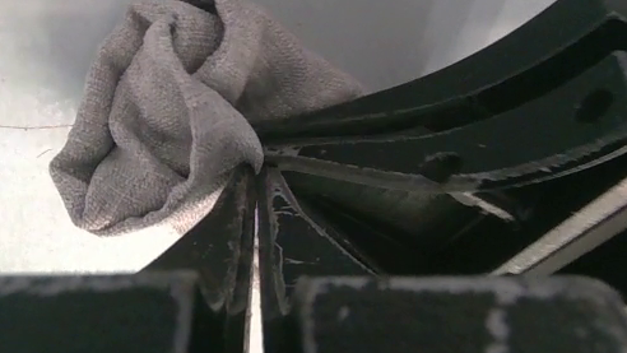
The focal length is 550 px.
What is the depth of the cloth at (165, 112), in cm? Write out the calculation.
Real size ≈ 7.2 cm
Endpoints: (62, 193), (279, 24)
Apparent size = √((279 − 62)² + (193 − 24)²) = 275 px
Depth = focal length × real size / apparent size = 550 × 7.2 / 275 = 14.4 cm
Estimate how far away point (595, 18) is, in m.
0.116
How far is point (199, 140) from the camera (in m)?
0.126
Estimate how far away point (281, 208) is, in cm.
10.7
